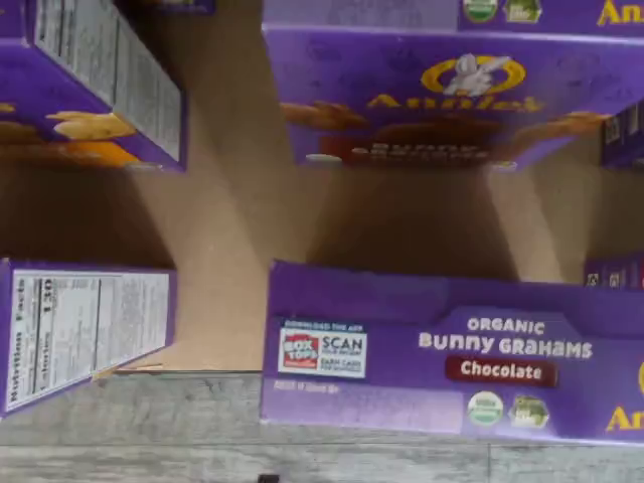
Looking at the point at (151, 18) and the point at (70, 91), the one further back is the point at (151, 18).
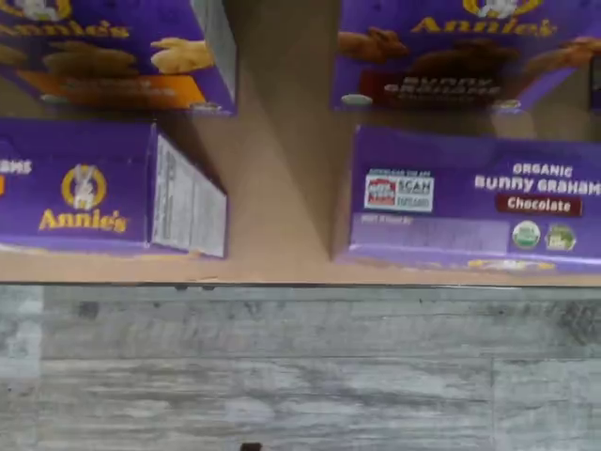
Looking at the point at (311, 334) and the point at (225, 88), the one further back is the point at (311, 334).
